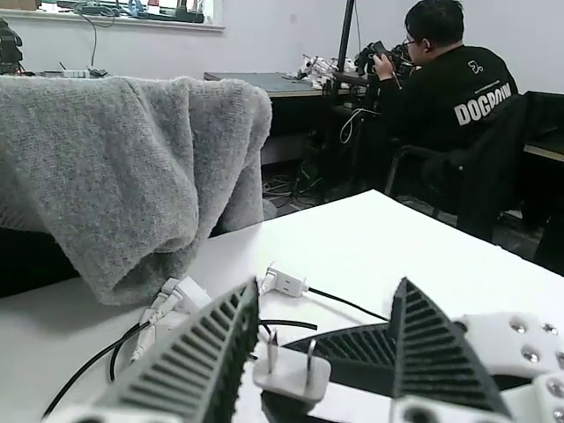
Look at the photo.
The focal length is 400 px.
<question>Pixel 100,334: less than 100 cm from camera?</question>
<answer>Yes</answer>
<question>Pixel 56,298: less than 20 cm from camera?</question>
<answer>No</answer>
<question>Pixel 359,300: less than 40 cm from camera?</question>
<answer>No</answer>
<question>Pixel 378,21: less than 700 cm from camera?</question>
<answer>Yes</answer>
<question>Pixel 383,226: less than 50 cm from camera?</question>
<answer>No</answer>
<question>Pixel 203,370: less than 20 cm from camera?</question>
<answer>Yes</answer>
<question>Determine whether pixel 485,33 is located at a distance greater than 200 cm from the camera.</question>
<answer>Yes</answer>
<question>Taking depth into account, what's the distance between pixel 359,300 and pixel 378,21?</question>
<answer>Approximately 317 cm</answer>
